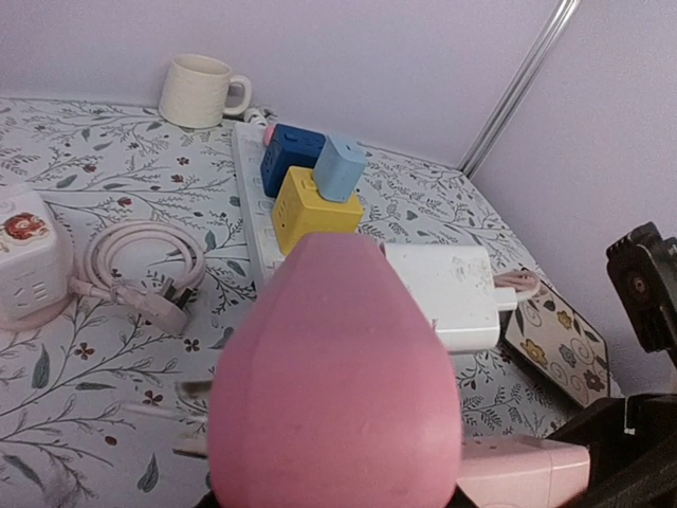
**Guess how far point [102, 265] is from the lens. Answer in a sentence.**
Point [102, 265] lies at roughly 24.7 centimeters from the camera.

**Guess how far point [49, 197] is from the lens. Answer in a sentence.**
Point [49, 197] lies at roughly 28.2 centimeters from the camera.

**Guess how far point [416, 483] is from the lens. Answer in a sentence.**
Point [416, 483] lies at roughly 4.1 centimeters from the camera.

**Guess how far point [505, 425] is from the lens. Answer in a sentence.**
Point [505, 425] lies at roughly 30.7 centimeters from the camera.

**Guess how far point [570, 449] is from the lens. Answer in a sentence.**
Point [570, 449] lies at roughly 8.4 centimeters from the camera.

**Guess how far point [487, 375] is from the lens. Answer in a sentence.**
Point [487, 375] lies at roughly 35.0 centimeters from the camera.

**Tell me how far into the scene point [132, 401] sits, measured from the camera. Answer in a sentence.**
Point [132, 401] appears at a camera distance of 20.1 centimeters.

